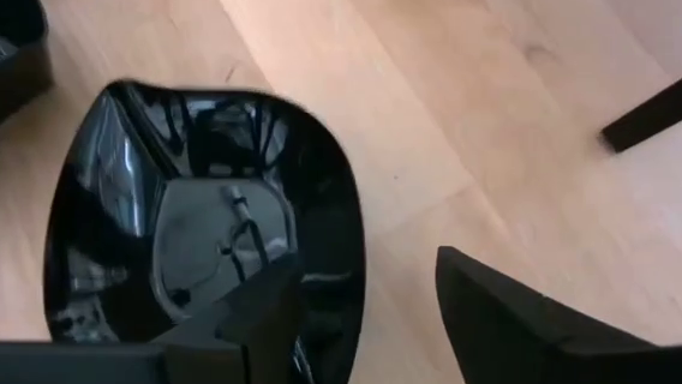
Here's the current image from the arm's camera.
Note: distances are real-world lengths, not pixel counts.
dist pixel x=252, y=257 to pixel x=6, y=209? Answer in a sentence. Between pixel x=252, y=257 and pixel x=6, y=209, the distance is 86 mm.
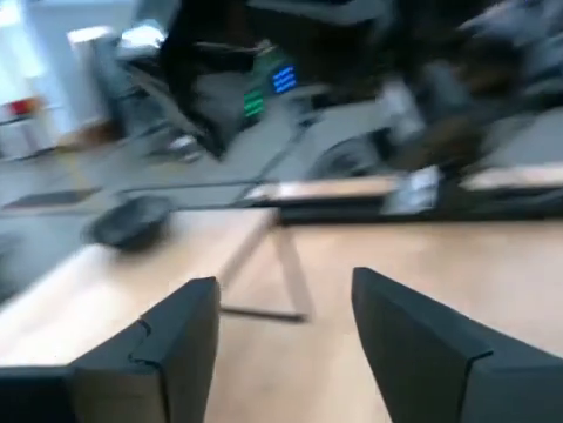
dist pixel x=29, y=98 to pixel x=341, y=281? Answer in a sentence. Between pixel x=29, y=98 and pixel x=341, y=281, the distance is 5626 mm.
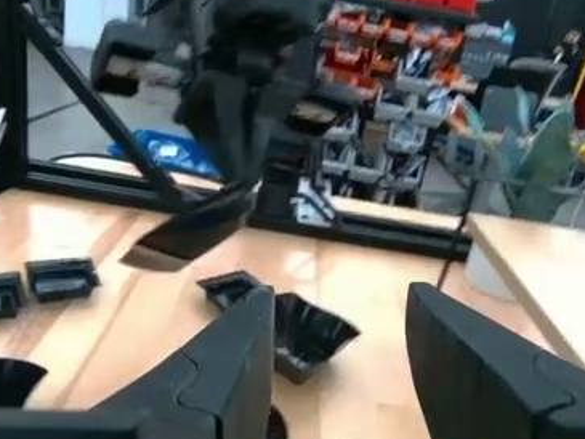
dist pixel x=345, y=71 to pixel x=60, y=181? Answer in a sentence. Between pixel x=345, y=71 and pixel x=60, y=181, the distance is 1771 mm.
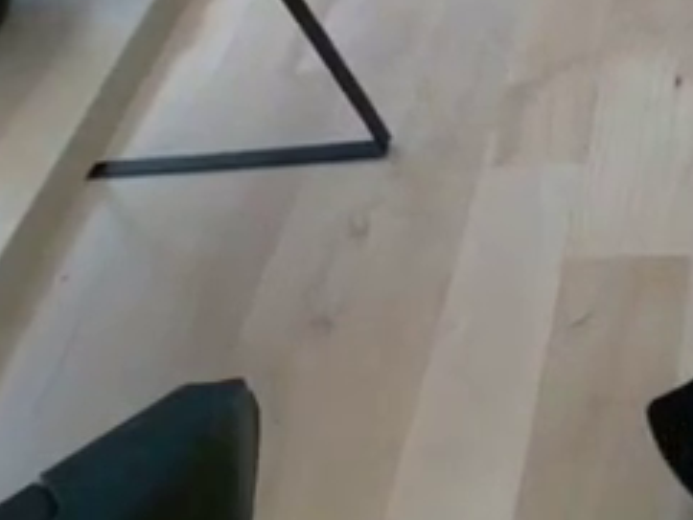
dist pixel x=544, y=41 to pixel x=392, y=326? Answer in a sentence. Between pixel x=544, y=41 and pixel x=392, y=326, the distance is 165 mm.
